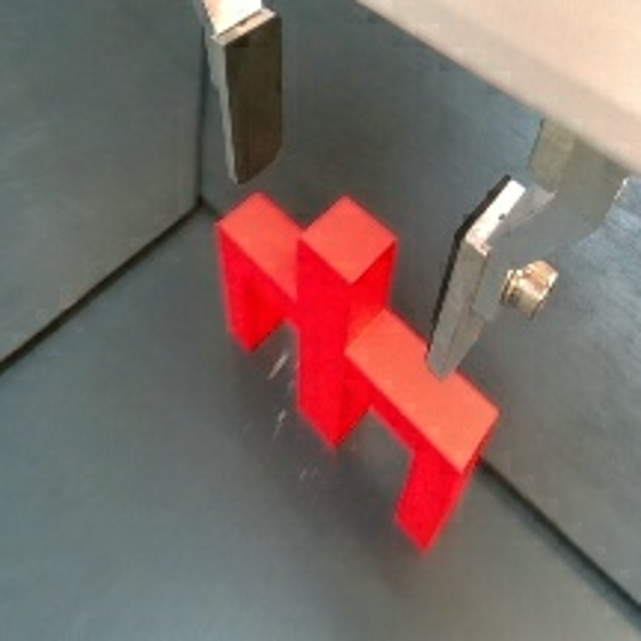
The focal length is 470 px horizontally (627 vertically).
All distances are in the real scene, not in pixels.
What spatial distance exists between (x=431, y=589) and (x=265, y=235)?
6.22 inches

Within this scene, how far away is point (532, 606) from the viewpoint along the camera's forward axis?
22.4 centimetres

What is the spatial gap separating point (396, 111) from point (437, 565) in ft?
0.644

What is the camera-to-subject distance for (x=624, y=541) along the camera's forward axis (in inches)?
8.76

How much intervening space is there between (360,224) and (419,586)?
13.6 centimetres

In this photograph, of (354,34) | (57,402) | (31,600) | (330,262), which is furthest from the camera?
(354,34)

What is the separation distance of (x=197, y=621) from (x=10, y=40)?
10.87 inches

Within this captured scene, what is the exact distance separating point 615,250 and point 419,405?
0.121m

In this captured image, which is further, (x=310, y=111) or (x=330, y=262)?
(x=310, y=111)

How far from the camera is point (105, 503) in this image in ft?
0.787

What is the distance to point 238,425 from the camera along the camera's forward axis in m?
0.267

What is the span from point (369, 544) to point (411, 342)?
0.083m

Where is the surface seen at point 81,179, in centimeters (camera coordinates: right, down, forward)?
(-15.7, -7.0, 30.3)

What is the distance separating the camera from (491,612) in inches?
8.75

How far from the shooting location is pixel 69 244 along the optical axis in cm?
29.7

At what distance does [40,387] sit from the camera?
27.3 centimetres

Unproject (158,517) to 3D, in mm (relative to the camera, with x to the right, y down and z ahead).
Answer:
(-84, 77, 237)

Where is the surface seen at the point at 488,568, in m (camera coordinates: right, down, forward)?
(0.085, 0.094, 0.233)

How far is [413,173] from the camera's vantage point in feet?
0.918

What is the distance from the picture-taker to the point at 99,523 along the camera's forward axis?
0.769 feet

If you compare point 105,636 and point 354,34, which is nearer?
point 105,636

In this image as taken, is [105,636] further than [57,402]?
No

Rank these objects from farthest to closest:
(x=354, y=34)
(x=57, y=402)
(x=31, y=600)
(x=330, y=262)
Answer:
(x=354, y=34) > (x=57, y=402) > (x=31, y=600) > (x=330, y=262)
